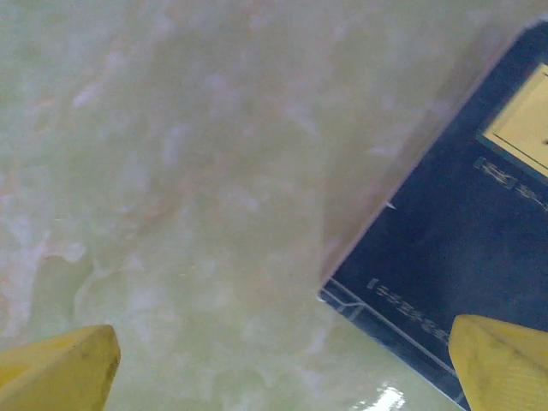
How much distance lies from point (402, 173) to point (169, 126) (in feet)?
0.354

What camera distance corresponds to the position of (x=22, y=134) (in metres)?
0.169

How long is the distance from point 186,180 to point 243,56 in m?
0.063

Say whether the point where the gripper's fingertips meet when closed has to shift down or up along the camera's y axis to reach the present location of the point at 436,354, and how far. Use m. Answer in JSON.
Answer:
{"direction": "down", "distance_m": 0.020}

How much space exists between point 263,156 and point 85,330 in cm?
9.5

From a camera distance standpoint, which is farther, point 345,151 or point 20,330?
point 20,330

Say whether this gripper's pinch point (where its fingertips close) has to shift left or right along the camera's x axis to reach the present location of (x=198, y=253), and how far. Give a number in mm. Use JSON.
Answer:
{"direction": "left", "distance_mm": 37}

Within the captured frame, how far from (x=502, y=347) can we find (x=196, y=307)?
0.118 meters

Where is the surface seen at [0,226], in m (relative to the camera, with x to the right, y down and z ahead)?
(-0.142, 0.010, 0.169)

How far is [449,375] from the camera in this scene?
125 millimetres

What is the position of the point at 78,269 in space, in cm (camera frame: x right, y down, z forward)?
(-9.7, 3.1, 16.2)

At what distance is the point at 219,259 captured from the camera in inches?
5.93

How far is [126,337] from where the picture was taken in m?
0.156

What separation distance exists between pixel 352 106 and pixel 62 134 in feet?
0.465

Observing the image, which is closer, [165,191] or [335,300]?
[335,300]

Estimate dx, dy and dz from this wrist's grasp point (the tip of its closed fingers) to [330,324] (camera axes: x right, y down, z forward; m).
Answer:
(0.021, 0.014, 0.049)

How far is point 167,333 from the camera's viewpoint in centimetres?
15.3

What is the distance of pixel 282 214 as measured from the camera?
0.147 meters

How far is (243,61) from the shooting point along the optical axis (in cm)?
15.2

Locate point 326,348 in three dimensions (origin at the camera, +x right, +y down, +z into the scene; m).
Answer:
(0.021, 0.061, 0.142)

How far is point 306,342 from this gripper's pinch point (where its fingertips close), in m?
0.056

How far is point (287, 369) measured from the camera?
0.473ft

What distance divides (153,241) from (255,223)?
0.049 meters

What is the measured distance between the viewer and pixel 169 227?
15.5 centimetres
